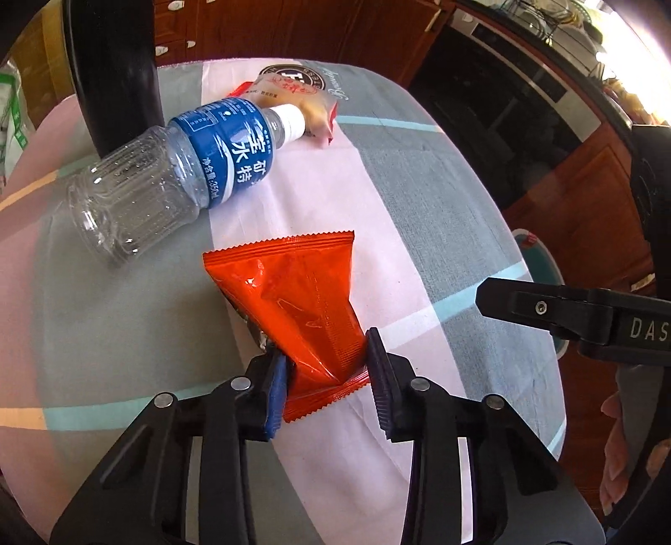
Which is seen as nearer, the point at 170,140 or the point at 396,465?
the point at 170,140

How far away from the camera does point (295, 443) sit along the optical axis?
0.381 feet

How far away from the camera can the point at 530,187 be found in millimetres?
497

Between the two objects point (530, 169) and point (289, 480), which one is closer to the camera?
point (289, 480)

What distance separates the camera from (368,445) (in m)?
0.124

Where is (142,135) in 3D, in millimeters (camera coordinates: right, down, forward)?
(-98, -72, 95)

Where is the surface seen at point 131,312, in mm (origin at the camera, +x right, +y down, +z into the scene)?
(-115, 24, 117)

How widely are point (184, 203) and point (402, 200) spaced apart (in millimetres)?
168

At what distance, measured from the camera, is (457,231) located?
21.5cm

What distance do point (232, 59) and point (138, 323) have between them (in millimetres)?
333

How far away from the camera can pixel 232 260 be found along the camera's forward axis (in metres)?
0.109

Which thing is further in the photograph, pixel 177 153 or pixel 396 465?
pixel 396 465

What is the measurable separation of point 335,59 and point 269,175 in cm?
133.3

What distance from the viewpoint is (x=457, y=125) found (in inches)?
25.94

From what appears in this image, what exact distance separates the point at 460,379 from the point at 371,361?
10.3 centimetres

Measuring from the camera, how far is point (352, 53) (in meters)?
0.960

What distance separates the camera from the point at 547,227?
1.578ft

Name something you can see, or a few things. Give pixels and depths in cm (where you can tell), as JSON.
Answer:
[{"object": "empty water bottle", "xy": [176, 176]}, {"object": "checked tablecloth", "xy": [420, 189], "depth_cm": 22.1}, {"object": "red snack packet", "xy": [294, 294], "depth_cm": 11.1}, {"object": "clear pastry packet", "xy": [294, 92]}]
